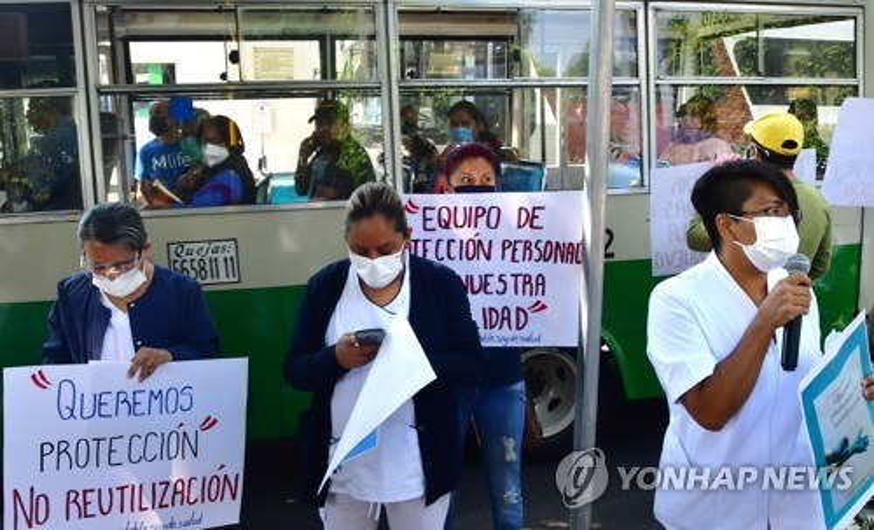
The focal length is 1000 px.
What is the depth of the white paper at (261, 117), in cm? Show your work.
Edges: (263, 103), (263, 134)
Physical size ≈ 15.2 cm
Size in pixels = 134 - 103 = 31 px
Depth = focal length × physical size / size in pixels = 1000 × 15.2 / 31 = 490.3 cm
